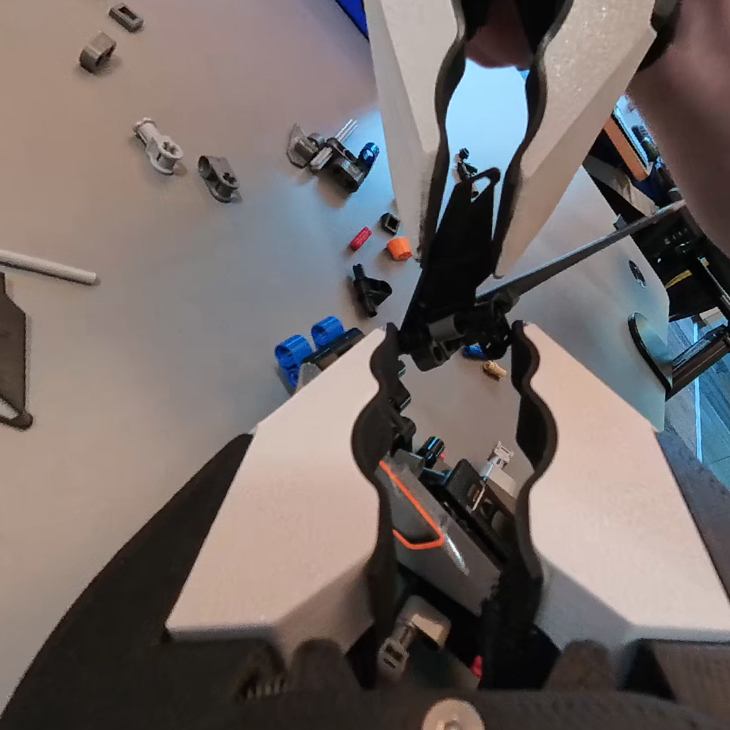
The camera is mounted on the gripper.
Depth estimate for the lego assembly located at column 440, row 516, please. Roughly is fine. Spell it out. one hundred forty-three millimetres
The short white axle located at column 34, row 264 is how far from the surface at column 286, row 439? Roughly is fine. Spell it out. eighty-eight millimetres
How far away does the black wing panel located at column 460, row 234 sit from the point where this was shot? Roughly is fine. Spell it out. one hundred twenty-four millimetres
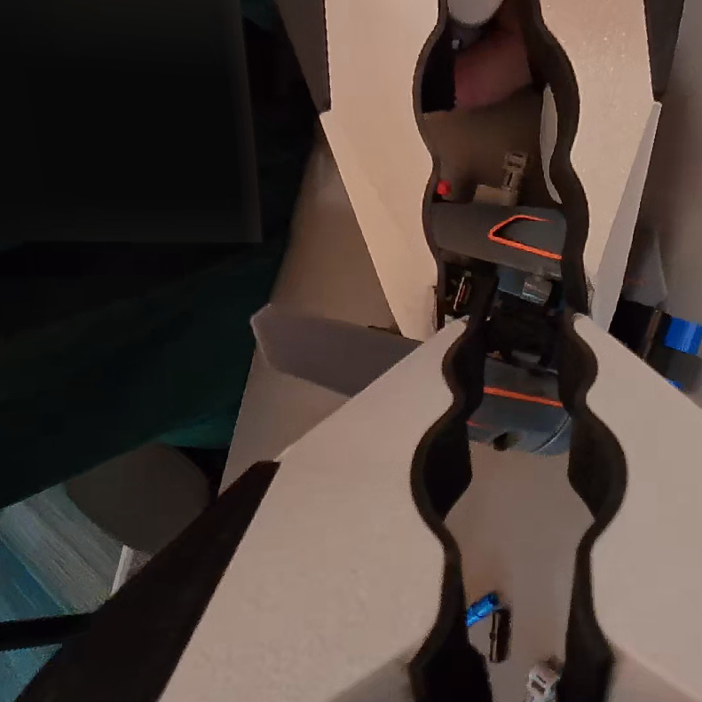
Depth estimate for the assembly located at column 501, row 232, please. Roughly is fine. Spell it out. two hundred six millimetres
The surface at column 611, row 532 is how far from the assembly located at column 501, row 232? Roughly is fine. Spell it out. one hundred forty-one millimetres
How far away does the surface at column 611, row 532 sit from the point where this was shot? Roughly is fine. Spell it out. seventy-seven millimetres
